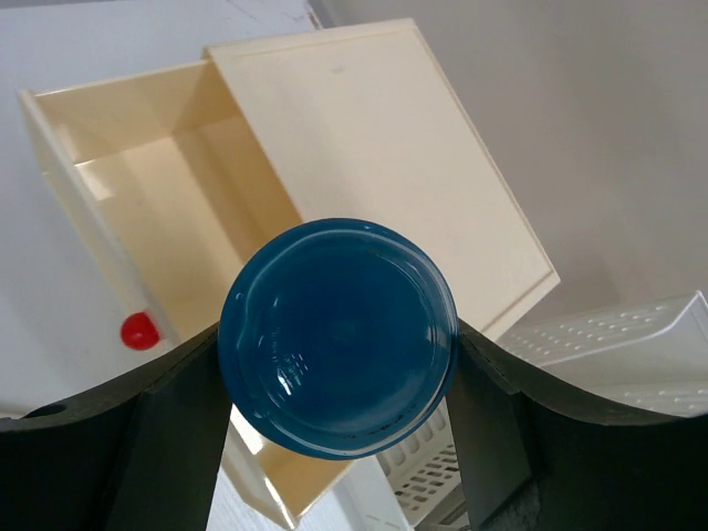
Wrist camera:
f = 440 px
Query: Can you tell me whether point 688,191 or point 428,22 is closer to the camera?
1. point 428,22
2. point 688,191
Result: 2
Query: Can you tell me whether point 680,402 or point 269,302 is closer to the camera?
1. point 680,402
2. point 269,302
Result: 2
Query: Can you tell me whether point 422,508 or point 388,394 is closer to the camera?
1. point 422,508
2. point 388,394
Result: 2
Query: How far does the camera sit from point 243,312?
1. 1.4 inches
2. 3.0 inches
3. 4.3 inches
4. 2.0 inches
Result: 3
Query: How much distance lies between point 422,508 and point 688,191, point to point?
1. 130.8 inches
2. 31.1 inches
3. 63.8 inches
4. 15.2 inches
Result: 4
